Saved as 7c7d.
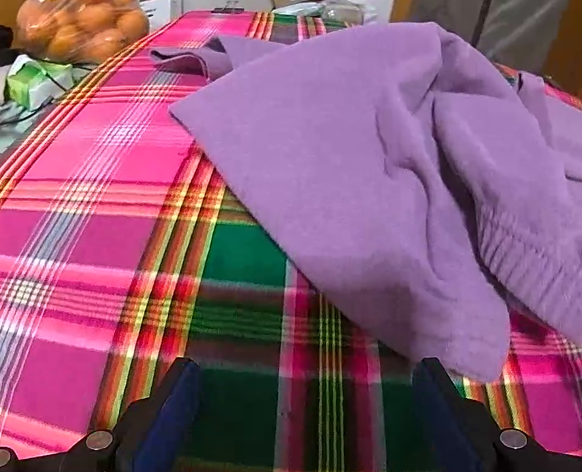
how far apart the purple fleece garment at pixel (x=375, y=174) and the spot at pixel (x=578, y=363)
about 14.3 cm
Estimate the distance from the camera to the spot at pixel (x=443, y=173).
about 18.4 cm
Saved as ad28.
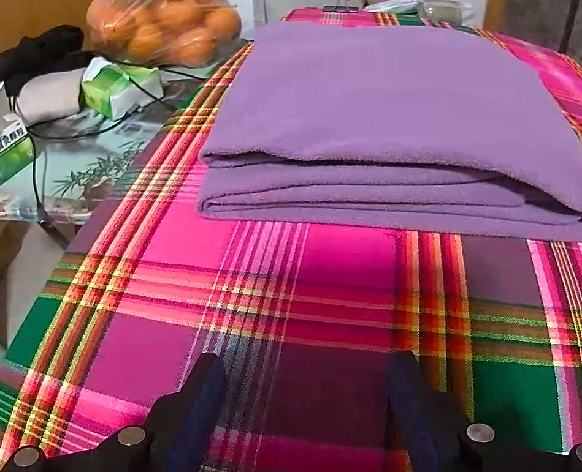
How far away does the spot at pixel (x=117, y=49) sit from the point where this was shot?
about 57.9 cm
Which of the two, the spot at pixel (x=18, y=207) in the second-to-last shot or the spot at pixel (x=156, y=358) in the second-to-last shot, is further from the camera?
the spot at pixel (x=18, y=207) in the second-to-last shot
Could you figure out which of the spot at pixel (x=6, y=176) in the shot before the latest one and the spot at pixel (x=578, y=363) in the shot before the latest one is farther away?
the spot at pixel (x=6, y=176) in the shot before the latest one
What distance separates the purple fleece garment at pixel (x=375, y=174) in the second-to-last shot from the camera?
about 16.7 cm
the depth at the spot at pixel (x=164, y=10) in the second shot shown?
about 57.0 cm
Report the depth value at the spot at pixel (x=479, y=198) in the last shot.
about 16.0 cm
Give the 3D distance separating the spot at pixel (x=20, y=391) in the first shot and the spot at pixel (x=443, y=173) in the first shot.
about 22.1 cm
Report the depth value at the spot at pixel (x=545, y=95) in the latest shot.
about 19.4 cm
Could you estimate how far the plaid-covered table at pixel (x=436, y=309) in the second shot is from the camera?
about 13.8 cm
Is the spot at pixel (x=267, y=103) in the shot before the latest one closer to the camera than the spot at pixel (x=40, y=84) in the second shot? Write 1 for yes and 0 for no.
1
